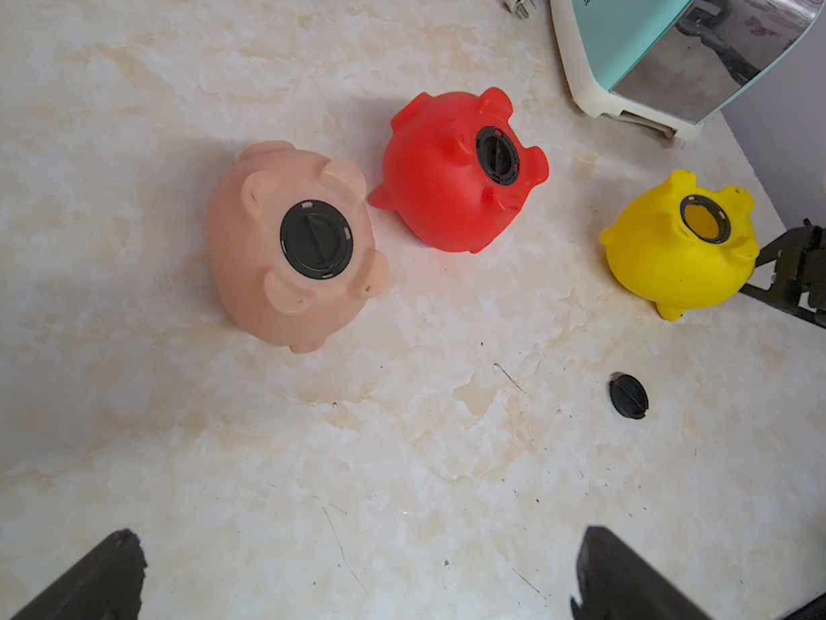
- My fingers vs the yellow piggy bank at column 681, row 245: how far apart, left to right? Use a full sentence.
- Lining my fingers up with the yellow piggy bank at column 681, row 245 takes a sideways move of 26.8 cm right.
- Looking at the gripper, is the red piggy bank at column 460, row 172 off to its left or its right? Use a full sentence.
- Horizontally, the red piggy bank at column 460, row 172 is offset from the gripper to the right.
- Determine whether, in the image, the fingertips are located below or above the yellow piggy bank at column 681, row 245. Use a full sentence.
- In the image, the fingertips are below the yellow piggy bank at column 681, row 245.
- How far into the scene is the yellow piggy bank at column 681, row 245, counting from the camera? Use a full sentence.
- The distance from the camera to the yellow piggy bank at column 681, row 245 is 37.4 cm.
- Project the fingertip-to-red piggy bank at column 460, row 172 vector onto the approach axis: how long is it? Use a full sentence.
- The remaining forward travel before the fingers are even with the red piggy bank at column 460, row 172 is 25.6 cm.
